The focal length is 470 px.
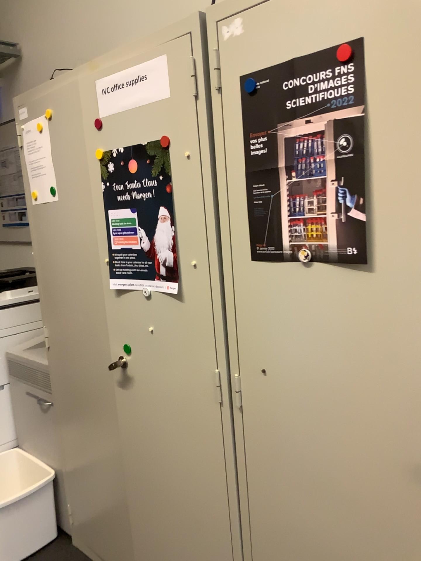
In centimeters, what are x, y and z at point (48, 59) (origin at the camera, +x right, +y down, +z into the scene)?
(-86, -115, 249)

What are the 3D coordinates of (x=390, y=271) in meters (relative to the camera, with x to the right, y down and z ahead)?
(0.35, 0.00, 0.89)

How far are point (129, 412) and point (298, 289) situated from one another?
818 millimetres

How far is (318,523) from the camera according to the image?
3.65 feet

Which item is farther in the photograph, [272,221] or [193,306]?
[193,306]

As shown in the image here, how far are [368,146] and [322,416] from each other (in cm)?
59

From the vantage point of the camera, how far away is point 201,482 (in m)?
1.38

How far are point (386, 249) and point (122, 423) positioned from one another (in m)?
1.10

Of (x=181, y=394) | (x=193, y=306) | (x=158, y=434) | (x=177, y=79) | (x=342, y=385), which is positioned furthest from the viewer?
(x=158, y=434)

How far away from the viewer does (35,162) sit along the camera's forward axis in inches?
68.9

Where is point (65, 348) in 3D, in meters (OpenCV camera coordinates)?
(-0.56, 0.29, 1.81)

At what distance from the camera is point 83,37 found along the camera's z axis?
7.45 feet

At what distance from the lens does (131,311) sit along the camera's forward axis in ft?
4.78

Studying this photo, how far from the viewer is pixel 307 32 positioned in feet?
3.04

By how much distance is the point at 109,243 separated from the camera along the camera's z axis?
1.45m

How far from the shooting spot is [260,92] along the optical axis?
3.35 ft

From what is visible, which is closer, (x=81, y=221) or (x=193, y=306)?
(x=193, y=306)

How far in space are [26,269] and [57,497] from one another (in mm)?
1241

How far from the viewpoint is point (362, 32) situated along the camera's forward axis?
33.5 inches

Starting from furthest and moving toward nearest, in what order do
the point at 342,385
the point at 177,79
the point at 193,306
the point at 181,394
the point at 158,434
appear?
the point at 158,434 → the point at 181,394 → the point at 193,306 → the point at 177,79 → the point at 342,385

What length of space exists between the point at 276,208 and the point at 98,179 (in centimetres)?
67

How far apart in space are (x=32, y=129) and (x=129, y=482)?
1.32 meters
